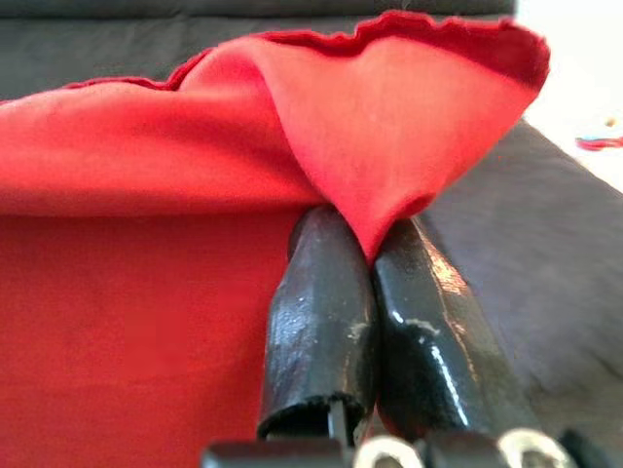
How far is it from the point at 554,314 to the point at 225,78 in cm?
48.2

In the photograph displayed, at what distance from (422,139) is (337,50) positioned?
31 mm

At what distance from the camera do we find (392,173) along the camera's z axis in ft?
0.221

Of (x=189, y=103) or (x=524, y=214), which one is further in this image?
(x=524, y=214)

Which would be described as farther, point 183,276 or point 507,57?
point 183,276

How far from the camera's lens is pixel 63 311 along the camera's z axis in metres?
0.112

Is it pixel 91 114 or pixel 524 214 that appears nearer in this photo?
pixel 91 114

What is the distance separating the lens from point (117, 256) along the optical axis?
0.106 meters

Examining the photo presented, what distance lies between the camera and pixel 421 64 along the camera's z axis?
76 millimetres

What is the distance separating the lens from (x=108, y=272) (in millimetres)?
107

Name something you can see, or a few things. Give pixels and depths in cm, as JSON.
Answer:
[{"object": "red fabric", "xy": [390, 146], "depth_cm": 7.0}]

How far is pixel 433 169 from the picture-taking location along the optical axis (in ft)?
0.224

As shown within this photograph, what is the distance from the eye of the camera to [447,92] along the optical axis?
0.073 m

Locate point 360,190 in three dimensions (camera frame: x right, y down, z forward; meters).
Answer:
(0.009, -0.007, 0.068)

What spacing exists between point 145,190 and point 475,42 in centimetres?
7.2

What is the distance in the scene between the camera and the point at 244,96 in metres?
0.081

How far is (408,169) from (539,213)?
569mm

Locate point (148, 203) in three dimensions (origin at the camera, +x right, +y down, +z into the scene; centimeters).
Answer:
(-3.5, -0.6, 8.5)
